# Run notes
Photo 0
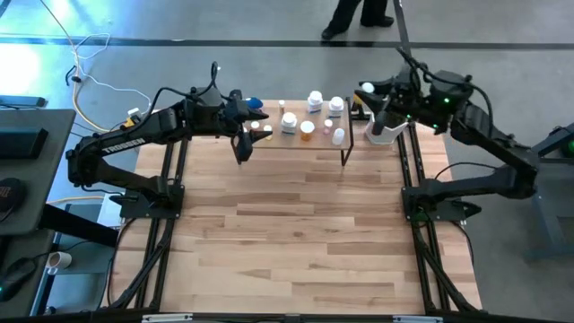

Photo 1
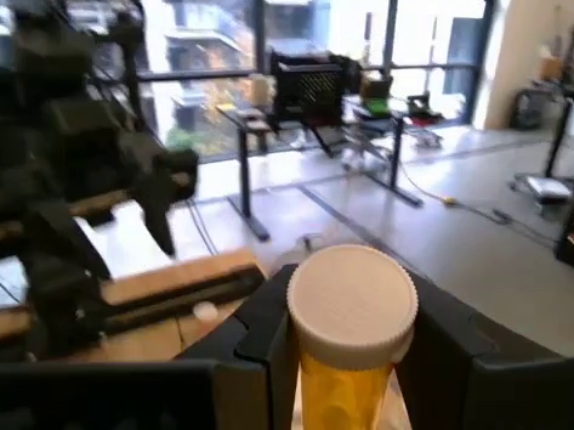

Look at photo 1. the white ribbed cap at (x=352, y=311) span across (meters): 0.025
